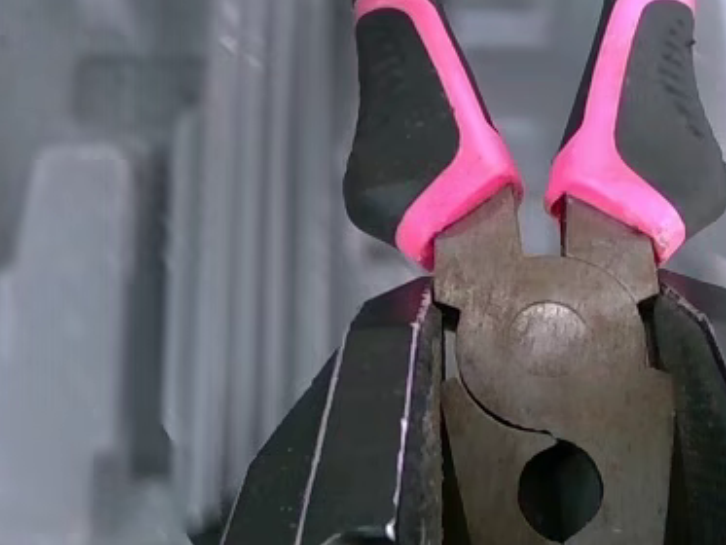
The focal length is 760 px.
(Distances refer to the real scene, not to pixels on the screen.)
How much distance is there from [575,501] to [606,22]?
2.46 inches

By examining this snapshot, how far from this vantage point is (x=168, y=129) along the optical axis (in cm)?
13.3

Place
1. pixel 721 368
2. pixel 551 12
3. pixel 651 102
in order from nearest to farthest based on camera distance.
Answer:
1. pixel 721 368
2. pixel 651 102
3. pixel 551 12

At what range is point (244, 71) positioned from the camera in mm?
135

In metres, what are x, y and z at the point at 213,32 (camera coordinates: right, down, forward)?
(-0.025, -0.041, 0.134)

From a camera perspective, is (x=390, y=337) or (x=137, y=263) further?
(x=137, y=263)

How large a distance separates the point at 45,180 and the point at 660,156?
3.96 inches

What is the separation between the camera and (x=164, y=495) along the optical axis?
0.424 feet

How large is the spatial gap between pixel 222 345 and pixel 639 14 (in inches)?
3.24

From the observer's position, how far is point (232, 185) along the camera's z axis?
0.440ft

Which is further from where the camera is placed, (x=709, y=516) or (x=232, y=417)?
(x=232, y=417)

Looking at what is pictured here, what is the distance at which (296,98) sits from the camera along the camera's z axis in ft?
0.444

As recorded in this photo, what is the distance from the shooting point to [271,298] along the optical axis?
5.17 inches

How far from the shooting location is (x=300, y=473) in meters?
0.065

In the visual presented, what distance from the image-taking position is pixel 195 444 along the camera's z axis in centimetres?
12.8

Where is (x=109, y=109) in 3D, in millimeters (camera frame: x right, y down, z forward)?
(-42, -27, 134)

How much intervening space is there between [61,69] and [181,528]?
3.15 inches
